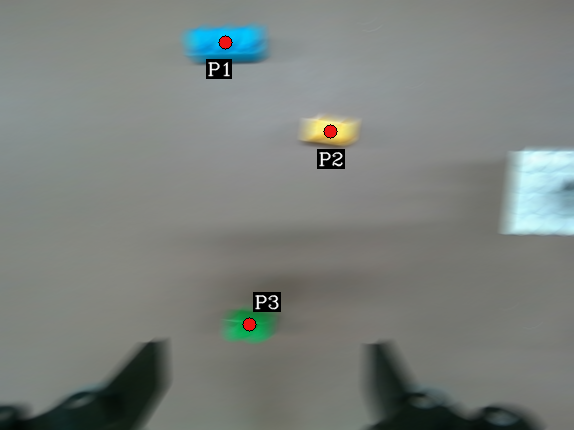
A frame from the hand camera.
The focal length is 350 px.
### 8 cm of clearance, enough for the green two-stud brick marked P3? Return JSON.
{"answer": true}

